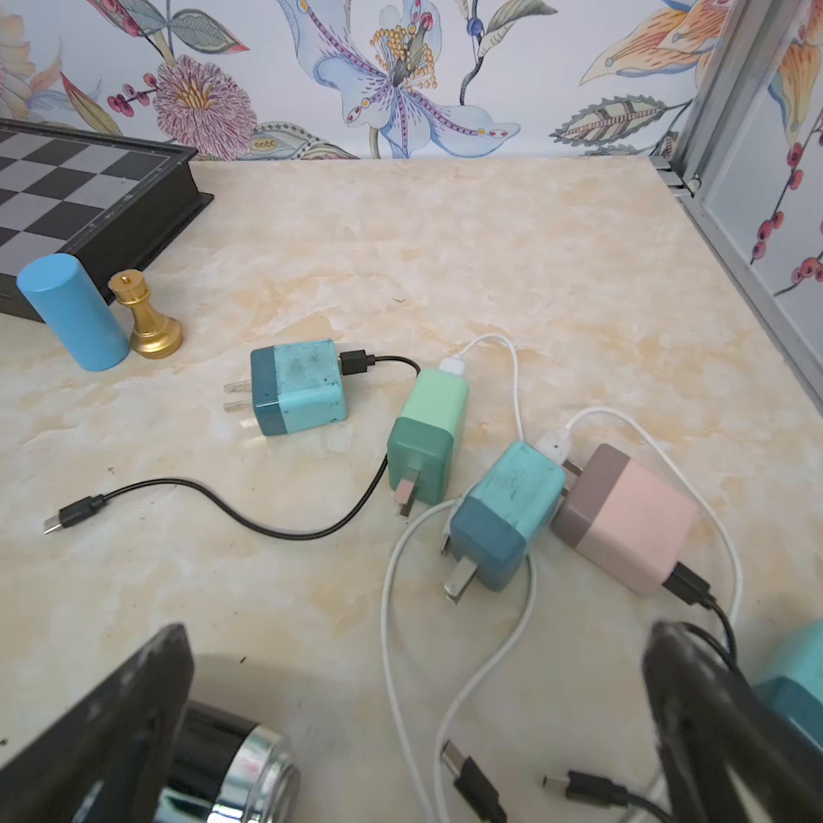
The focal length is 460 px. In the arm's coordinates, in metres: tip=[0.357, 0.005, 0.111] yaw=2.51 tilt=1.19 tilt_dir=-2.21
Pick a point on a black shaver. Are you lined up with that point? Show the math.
Black shaver: pixel (228, 762)
Going straight down, the gripper lands at: (417, 734)
Gap right in the image ≈ -0.057 m
Gap up in the image ≈ -0.011 m
Image right, in the arm's axes = (cos(yaw), sin(yaw)) = (cos(2.51), sin(2.51)) = (-0.807, 0.590)
Image up, in the arm's axes = (-sin(yaw), cos(yaw)) = (-0.590, -0.807)
Move = gap right × image right + gap up × image up = -0.057 × (-0.807, 0.590) + (-0.011) × (-0.590, -0.807) = (0.052, -0.025) m
New position = tip + move = (0.357, 0.005) + (0.052, -0.025) = (0.409, -0.020) m
Length of the move = √(0.052² + (-0.025)²) = 0.058 m
Lined up (within 0.02 m)? 0.058 ≥ 0.02, so no
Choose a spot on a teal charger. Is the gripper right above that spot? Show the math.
Teal charger: pixel (297, 387)
Going straight down, the gripper lands at: (417, 734)
Gap right in the image ≈ -0.060 m
Gap up in the image ≈ 0.132 m
Image right, in the arm's axes = (cos(yaw), sin(yaw)) = (cos(2.51), sin(2.51)) = (-0.807, 0.590)
Image up, in the arm's axes = (-sin(yaw), cos(yaw)) = (-0.590, -0.807)
Move = gap right × image right + gap up × image up = -0.060 × (-0.807, 0.590) + 0.132 × (-0.590, -0.807) = (-0.029, -0.142) m
New position = tip + move = (0.357, 0.005) + (-0.029, -0.142) = (0.328, -0.137) m
Length of the move = √((-0.029)² + (-0.142)²) = 0.145 m
Lined up (within 0.02 m)? 0.145 ≥ 0.02, so no
